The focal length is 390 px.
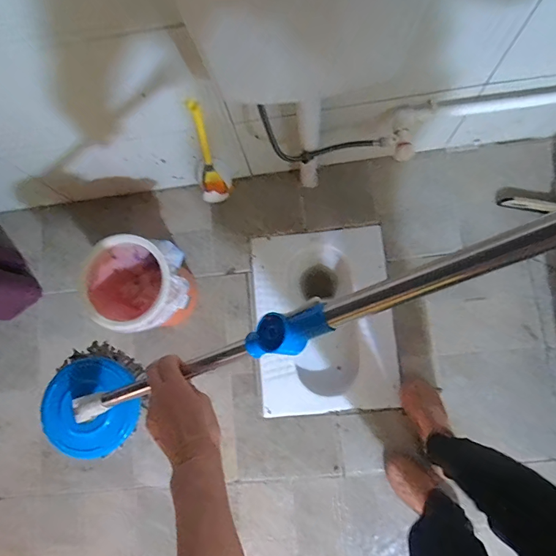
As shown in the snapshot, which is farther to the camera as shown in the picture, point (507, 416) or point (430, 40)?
point (507, 416)

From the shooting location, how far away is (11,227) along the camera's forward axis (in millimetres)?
1200

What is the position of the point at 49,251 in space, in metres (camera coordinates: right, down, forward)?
(-0.730, -0.085, 1.236)

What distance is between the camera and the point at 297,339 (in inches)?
14.90

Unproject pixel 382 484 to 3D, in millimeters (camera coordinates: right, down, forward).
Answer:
(279, 553, 1032)

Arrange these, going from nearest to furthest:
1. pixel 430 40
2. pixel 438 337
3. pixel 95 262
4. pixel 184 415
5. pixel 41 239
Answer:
pixel 184 415 < pixel 430 40 < pixel 95 262 < pixel 438 337 < pixel 41 239

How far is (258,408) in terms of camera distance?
109.6 centimetres

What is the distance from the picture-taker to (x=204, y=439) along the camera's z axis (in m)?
0.418

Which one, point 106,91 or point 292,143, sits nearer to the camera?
point 106,91

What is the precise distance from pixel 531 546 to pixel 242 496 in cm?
72.8

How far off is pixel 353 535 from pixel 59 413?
2.725 ft

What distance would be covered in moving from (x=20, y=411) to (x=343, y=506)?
0.979 meters

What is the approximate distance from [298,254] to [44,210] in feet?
2.684

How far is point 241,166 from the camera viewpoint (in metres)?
1.126

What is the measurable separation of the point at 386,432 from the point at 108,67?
3.525ft

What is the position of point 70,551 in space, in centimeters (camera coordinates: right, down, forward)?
(-59.1, 77.9, 110.0)

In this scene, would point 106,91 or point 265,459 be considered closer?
point 106,91

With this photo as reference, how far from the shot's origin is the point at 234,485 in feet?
3.553

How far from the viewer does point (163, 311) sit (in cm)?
91.5

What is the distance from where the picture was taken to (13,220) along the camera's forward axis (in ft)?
3.928

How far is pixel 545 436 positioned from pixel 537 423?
3.6 cm

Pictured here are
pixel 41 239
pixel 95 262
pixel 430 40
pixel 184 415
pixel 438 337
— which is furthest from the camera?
pixel 41 239

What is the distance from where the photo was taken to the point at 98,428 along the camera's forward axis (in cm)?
62.2
